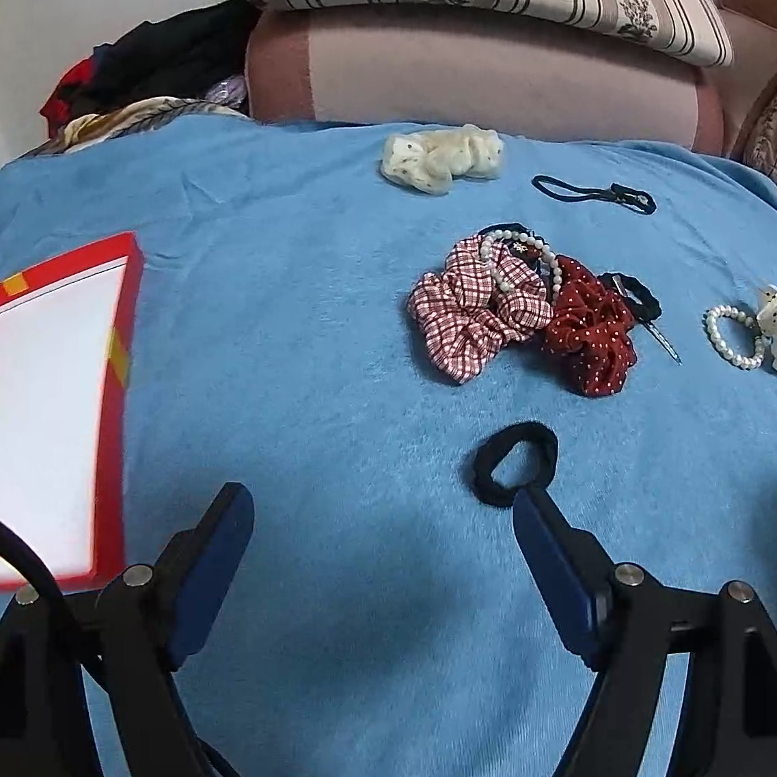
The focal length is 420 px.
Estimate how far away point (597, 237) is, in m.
0.32
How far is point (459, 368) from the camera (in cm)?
21.8
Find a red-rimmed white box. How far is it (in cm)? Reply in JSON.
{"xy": [37, 470], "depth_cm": 18.0}
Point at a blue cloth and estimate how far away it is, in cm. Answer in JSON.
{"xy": [382, 659], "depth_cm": 14.5}
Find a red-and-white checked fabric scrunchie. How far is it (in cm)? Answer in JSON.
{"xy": [450, 303], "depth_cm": 23.3}
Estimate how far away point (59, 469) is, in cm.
18.2
